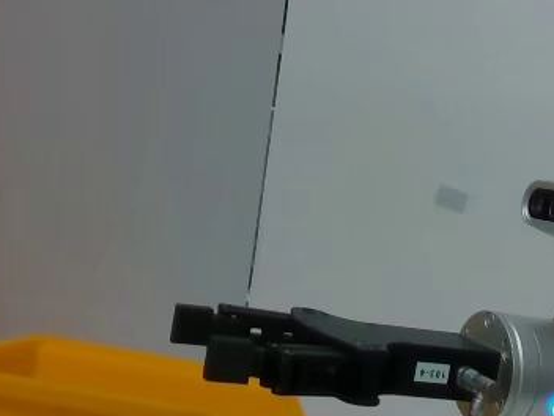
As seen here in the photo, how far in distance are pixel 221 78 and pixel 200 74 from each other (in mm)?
35

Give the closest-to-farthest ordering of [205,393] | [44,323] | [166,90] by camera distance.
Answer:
[205,393]
[44,323]
[166,90]

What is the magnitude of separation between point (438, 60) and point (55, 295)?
43.2cm

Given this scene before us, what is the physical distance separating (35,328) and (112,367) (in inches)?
3.68

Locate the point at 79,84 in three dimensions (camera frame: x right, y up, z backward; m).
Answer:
(-0.145, 0.091, -0.715)

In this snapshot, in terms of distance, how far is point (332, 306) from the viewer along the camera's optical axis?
95.5cm

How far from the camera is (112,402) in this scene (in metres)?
0.497

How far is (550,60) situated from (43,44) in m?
0.465

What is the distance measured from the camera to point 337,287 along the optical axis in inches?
37.58

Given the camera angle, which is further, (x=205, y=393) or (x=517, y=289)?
(x=517, y=289)

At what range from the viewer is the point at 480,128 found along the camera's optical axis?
90.6 cm

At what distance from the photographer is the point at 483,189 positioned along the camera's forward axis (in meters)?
0.903

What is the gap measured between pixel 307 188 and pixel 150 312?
8.82 inches

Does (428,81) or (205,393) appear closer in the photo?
(205,393)

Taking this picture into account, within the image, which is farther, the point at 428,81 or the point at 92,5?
the point at 428,81

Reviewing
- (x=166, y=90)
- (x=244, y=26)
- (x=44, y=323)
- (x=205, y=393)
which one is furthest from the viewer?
(x=244, y=26)

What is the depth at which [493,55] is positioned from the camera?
905 millimetres

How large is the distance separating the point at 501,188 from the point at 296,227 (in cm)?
21.0

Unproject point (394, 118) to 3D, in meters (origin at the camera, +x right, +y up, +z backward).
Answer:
(0.115, 0.088, -0.939)

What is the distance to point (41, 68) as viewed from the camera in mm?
678

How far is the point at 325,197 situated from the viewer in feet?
3.160

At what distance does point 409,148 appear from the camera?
932mm

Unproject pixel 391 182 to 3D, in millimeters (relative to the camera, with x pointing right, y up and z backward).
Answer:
(112, 26, -937)
